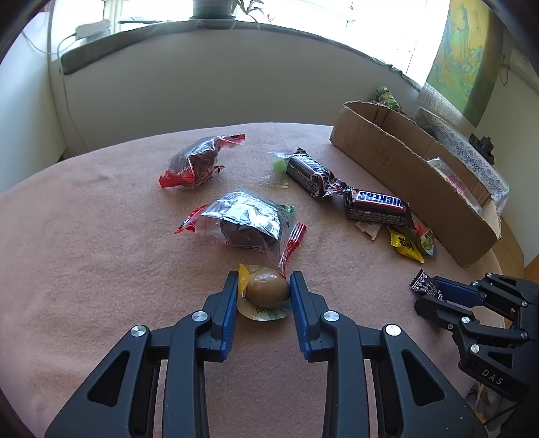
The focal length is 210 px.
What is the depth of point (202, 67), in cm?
44.5
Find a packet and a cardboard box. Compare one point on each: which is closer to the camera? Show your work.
Packet: at (244, 219), depth ≈ 11.7 cm
Cardboard box: at (384, 142), depth ≈ 19.0 cm
Depths: 11.7 < 19.0
Closer: packet
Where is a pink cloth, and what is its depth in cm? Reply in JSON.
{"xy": [94, 262], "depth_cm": 11.2}
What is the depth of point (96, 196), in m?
0.149
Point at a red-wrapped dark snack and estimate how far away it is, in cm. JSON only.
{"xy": [191, 166], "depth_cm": 14.2}
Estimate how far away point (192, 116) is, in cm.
55.4
